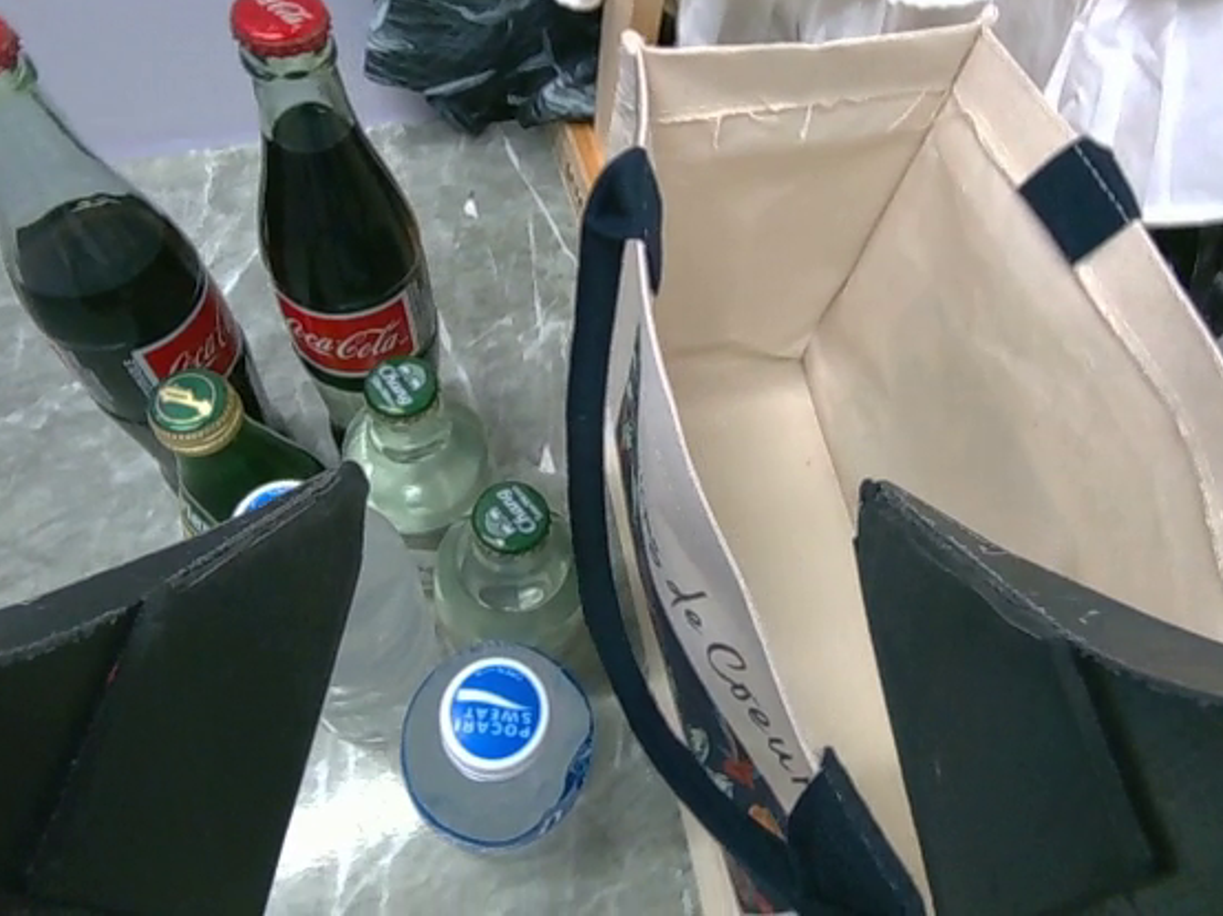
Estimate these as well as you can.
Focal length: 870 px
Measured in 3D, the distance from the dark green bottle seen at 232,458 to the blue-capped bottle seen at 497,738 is 15.0 centimeters.
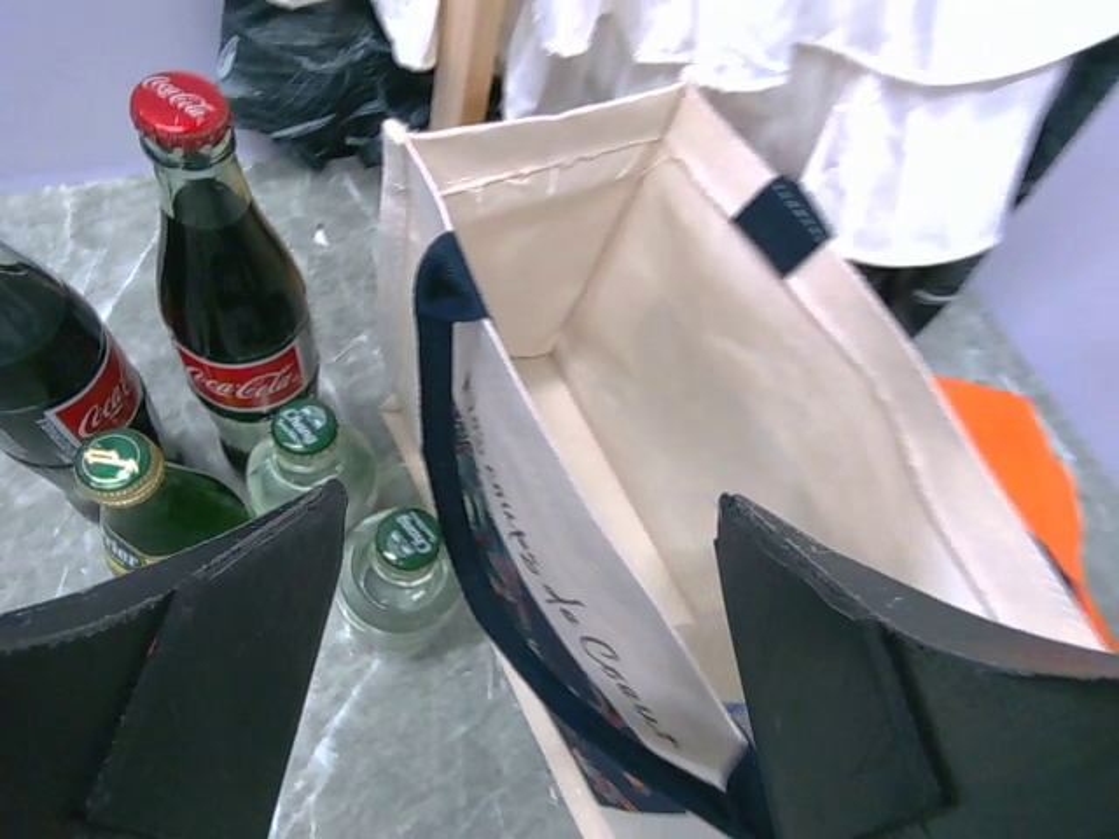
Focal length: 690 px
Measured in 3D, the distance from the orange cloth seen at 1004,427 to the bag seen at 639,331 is 37.9 centimeters.
